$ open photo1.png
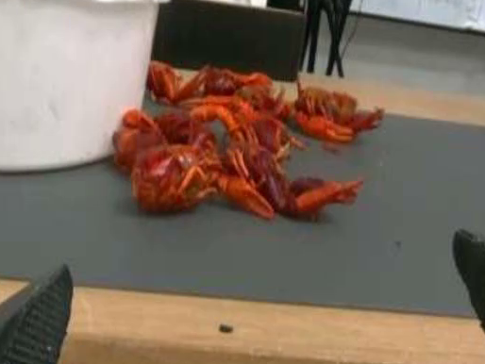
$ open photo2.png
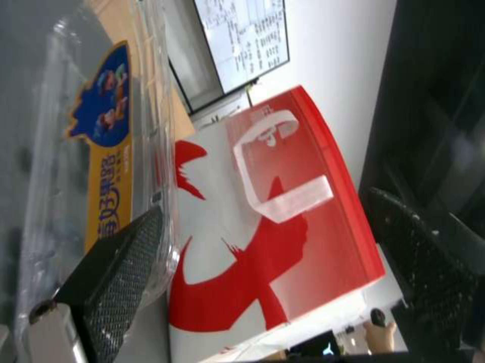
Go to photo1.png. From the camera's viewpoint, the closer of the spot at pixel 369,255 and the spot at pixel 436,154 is the spot at pixel 369,255.
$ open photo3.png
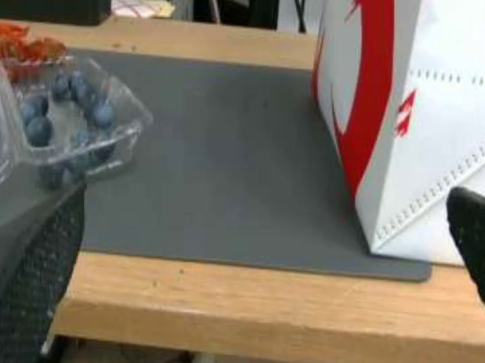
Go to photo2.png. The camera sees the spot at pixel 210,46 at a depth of 2730 millimetres.
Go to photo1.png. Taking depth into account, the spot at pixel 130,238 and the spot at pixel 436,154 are 335 millimetres apart.
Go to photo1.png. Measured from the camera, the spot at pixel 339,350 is 188 millimetres away.
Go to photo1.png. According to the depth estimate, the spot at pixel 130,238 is 240 millimetres from the camera.
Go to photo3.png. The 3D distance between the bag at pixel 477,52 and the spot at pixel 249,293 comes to 163 millimetres.
